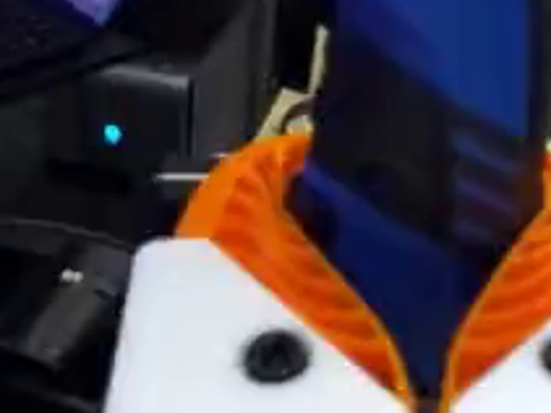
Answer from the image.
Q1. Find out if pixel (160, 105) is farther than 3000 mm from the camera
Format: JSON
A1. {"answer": false}

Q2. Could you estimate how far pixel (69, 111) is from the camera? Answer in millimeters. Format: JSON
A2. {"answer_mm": 1710}

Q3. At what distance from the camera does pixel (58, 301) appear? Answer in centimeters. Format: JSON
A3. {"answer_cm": 38.6}

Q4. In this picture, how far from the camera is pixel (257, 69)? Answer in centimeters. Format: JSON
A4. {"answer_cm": 187.5}

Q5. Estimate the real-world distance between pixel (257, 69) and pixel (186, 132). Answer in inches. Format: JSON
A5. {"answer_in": 12.3}

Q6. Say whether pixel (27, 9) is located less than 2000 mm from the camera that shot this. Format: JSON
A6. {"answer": true}

